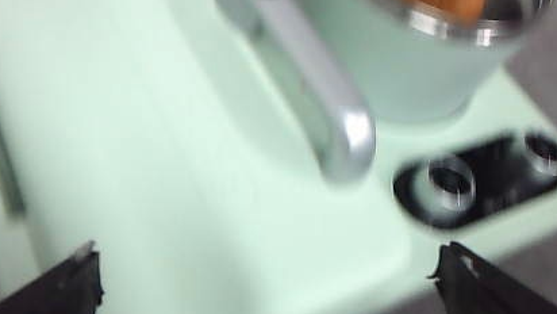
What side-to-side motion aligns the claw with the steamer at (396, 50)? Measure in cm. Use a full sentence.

Taken left-right from the claw, the steamer at (396, 50) is located 6.8 cm right.

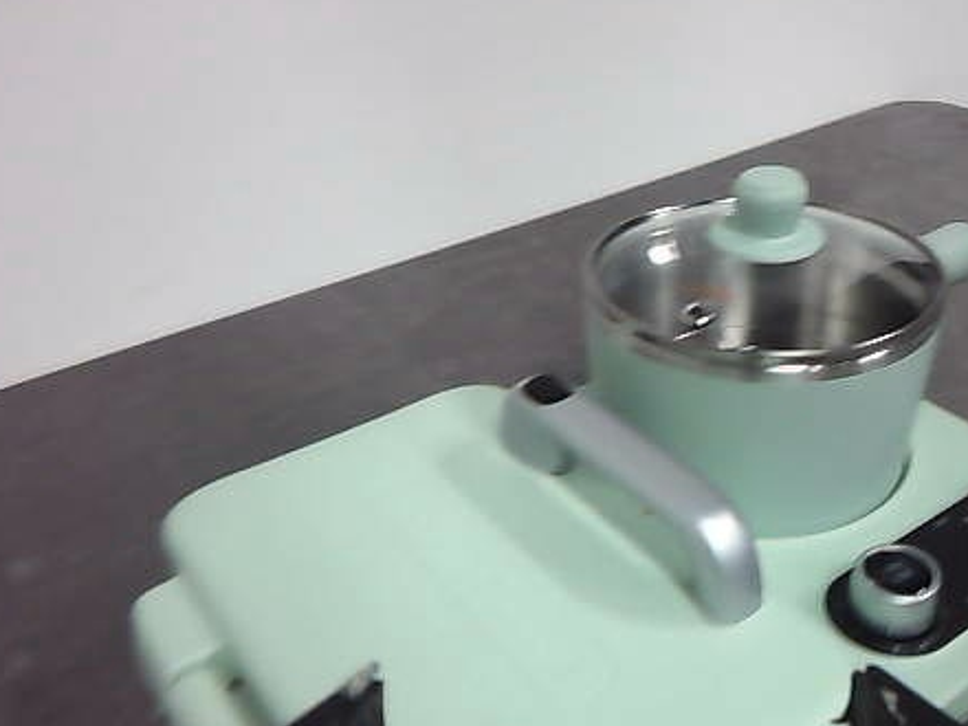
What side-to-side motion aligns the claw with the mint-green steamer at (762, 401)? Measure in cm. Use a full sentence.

Taken left-right from the claw, the mint-green steamer at (762, 401) is located 5.5 cm right.

